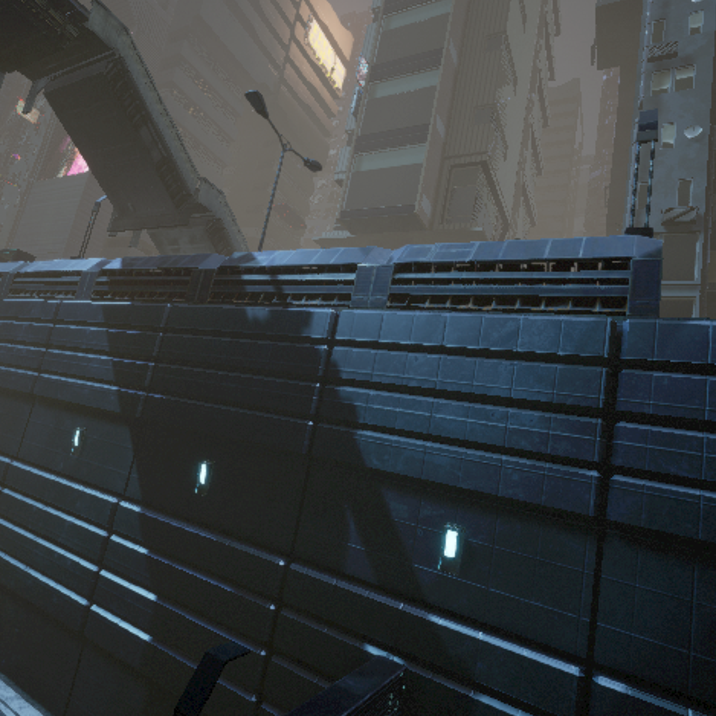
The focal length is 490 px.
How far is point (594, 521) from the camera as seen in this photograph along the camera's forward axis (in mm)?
8843

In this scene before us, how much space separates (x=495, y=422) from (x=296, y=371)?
16.0 ft

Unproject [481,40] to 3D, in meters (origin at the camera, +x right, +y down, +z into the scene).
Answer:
(8.91, -23.32, 36.34)

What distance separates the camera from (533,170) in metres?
52.4

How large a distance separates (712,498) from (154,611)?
12.1m

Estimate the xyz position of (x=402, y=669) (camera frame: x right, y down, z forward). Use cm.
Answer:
(77, 569, 908)

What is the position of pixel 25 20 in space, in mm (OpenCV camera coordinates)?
(-11028, -11149, 15237)

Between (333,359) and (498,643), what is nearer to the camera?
(498,643)

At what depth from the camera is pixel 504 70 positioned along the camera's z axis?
36112 mm

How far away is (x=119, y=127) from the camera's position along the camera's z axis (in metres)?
19.1

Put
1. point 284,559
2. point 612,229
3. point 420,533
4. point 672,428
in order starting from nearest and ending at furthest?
1. point 672,428
2. point 420,533
3. point 284,559
4. point 612,229

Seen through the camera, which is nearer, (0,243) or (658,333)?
(658,333)

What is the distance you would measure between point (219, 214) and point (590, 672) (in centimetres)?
2142

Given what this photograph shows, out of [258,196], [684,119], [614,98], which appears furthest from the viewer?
[614,98]

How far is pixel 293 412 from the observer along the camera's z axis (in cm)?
1185

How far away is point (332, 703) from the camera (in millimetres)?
7286

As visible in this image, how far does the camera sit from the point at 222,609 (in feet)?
37.0

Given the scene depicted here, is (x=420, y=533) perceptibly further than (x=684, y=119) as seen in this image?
No

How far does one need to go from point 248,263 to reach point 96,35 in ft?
35.2

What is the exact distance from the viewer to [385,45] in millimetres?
36853

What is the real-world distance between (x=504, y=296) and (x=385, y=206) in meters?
23.6

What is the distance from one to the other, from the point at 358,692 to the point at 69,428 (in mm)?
12830

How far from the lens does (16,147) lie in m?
51.3
